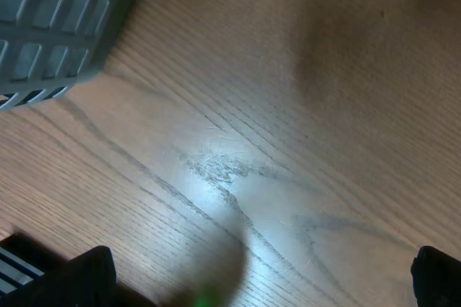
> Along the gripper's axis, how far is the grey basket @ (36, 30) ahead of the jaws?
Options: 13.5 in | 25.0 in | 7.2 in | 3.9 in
3.9 in
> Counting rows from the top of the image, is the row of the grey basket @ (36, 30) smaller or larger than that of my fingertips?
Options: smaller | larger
smaller
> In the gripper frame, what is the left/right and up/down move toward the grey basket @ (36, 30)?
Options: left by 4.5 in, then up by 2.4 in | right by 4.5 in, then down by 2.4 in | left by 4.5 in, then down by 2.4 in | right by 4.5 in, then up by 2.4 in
left by 4.5 in, then up by 2.4 in
